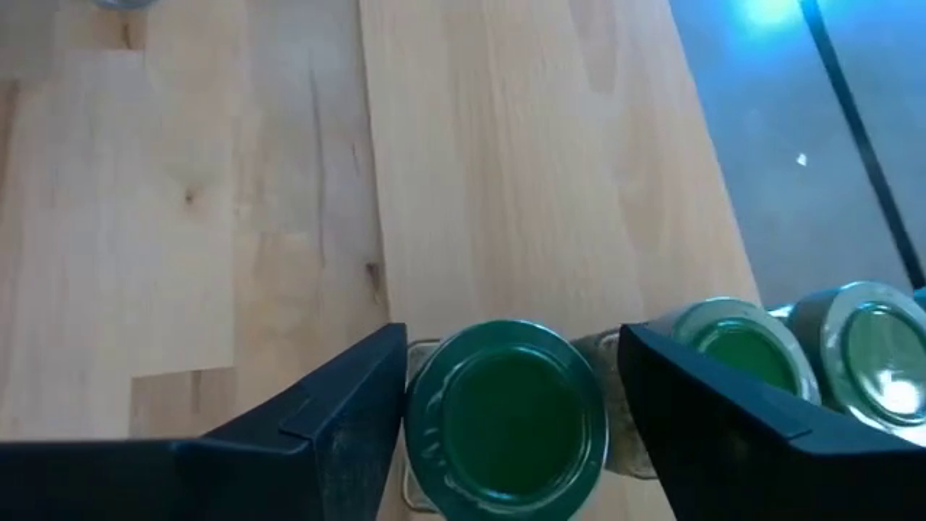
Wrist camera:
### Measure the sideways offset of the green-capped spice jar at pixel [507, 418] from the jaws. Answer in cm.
Roughly 0.4 centimetres left.

